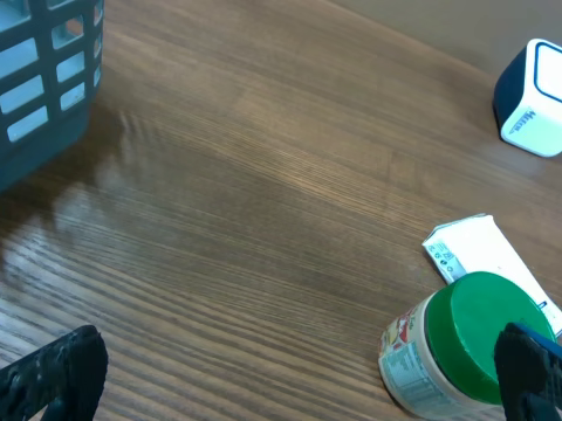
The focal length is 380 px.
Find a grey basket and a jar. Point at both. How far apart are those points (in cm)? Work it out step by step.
Grey basket: at (14, 48), depth ≈ 17.8 cm
Jar: at (438, 373), depth ≈ 19.8 cm
Gap in the image plane ≈ 26.4 cm
Depth gap = 19.8 − 17.8 = 2.0 cm
Straight-line distance = √(gap in the image plane² + depth gap²) = √(26.4² + 2.0²) = 26.5 cm
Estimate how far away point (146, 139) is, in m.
0.305
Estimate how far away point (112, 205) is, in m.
0.263
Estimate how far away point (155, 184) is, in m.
0.283
